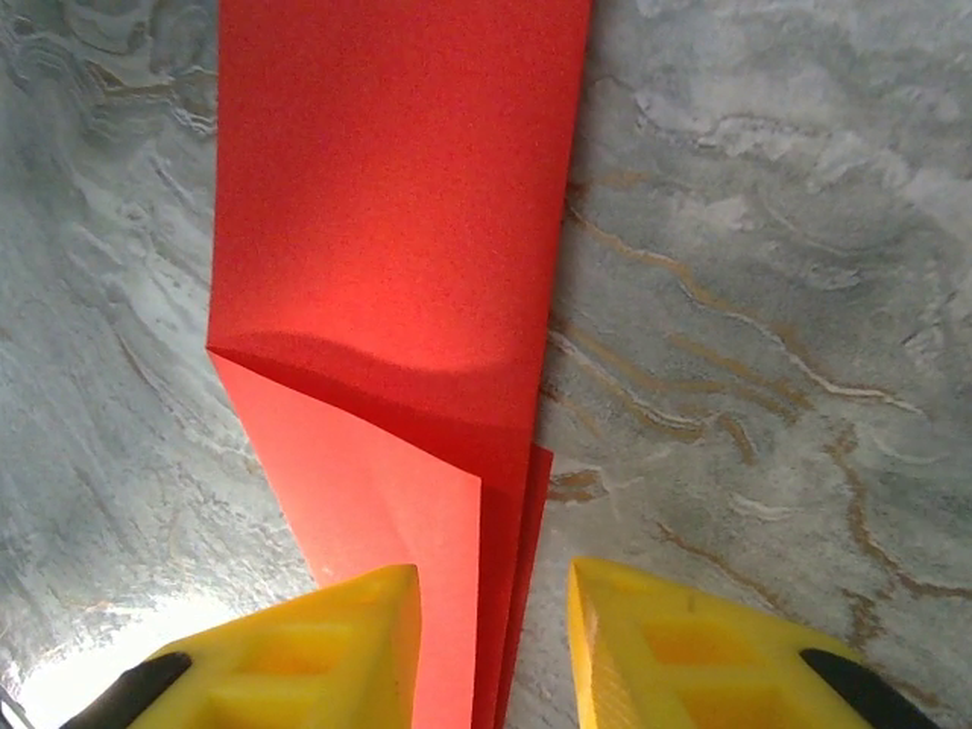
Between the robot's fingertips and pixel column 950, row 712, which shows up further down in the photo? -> pixel column 950, row 712
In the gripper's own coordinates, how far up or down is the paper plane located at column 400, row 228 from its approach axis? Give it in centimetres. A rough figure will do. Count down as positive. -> -5
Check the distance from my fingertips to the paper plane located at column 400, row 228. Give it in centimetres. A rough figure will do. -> 7
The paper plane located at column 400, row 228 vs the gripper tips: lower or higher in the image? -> higher
